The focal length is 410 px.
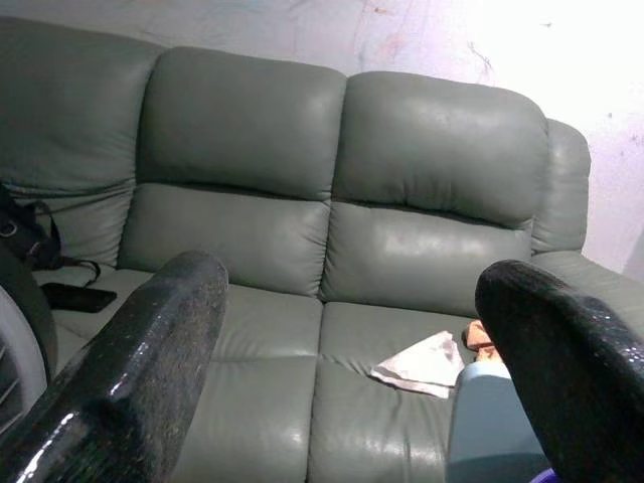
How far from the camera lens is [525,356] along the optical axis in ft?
0.27

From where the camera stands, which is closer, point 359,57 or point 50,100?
point 50,100

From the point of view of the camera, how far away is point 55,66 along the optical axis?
919mm

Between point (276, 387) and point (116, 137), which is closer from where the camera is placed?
point (276, 387)

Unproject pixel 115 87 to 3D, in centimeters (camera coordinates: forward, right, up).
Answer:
(93.8, -48.5, 35.4)

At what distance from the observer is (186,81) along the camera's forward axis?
0.95 metres

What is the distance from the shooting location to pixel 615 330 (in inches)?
2.56

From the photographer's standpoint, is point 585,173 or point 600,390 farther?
point 585,173

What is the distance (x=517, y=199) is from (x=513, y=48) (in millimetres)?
478

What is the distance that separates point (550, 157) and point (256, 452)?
3.160 ft

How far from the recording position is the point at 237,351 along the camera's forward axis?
76.7 centimetres

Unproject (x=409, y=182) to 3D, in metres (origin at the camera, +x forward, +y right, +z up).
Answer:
(0.972, 0.198, 0.137)

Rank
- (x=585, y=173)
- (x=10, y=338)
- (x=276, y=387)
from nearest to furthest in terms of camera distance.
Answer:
(x=10, y=338) → (x=276, y=387) → (x=585, y=173)

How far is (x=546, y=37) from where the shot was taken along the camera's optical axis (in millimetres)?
1138

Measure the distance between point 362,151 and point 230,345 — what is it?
0.53m

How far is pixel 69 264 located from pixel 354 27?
0.94m

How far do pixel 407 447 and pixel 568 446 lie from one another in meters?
0.61

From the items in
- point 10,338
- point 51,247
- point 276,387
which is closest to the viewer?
point 10,338

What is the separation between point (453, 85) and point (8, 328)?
1.03 m

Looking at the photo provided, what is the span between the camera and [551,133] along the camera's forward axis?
1069 mm

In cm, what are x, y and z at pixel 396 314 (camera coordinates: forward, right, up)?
(93.0, 16.2, -16.8)

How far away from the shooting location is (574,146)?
1.08 m

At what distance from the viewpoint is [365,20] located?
44.52 inches
